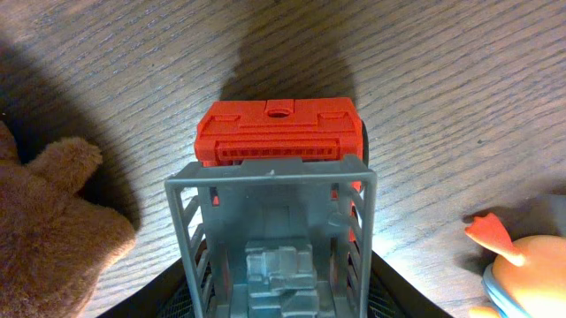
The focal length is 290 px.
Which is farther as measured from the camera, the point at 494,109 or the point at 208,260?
the point at 494,109

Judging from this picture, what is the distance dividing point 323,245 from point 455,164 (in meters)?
0.09

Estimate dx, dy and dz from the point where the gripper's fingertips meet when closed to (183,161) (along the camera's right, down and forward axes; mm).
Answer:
(-46, -33, 43)

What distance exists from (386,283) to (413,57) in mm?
87

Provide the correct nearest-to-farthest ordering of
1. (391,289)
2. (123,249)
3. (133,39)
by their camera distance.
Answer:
(391,289)
(133,39)
(123,249)

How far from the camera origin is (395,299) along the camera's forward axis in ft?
0.21

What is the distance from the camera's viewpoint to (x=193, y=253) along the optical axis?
2.74 inches

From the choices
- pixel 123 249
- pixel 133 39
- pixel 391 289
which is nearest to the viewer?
pixel 391 289

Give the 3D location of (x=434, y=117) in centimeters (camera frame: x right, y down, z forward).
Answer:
(6.7, -1.8, 12.3)

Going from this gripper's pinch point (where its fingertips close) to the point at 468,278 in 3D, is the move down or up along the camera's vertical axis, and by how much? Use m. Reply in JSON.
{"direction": "down", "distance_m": 0.036}

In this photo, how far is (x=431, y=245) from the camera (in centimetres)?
15.5

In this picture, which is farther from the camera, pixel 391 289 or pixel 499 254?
pixel 499 254

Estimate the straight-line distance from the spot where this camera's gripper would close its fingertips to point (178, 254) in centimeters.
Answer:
9.5

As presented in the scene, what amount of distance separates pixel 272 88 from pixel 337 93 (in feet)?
0.09

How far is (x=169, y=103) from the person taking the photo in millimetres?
125

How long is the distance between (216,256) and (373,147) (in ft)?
0.28

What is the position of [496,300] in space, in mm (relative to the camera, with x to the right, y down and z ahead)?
(109, 72, 143)

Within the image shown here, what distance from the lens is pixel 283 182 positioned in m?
0.06

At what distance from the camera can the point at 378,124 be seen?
0.413ft

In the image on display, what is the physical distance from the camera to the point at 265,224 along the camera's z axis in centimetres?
7.3

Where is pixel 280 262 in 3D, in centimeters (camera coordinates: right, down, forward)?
(0.0, 2.6, 7.0)

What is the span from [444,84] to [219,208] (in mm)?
103

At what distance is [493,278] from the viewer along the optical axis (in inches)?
5.72

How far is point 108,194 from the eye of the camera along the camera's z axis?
0.488 feet

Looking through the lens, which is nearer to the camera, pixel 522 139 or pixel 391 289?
pixel 391 289

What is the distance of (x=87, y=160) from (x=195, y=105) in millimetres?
57

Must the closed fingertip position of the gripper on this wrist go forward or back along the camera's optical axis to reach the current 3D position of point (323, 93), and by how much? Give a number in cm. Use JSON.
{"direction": "forward", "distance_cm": 2.6}
